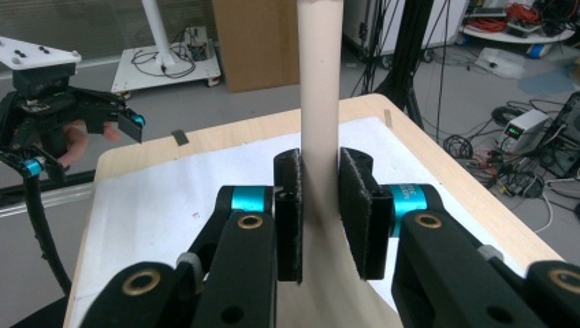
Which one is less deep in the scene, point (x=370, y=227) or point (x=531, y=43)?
point (x=370, y=227)

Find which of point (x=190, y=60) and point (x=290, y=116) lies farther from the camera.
point (x=190, y=60)

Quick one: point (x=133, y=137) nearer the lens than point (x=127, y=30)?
Yes

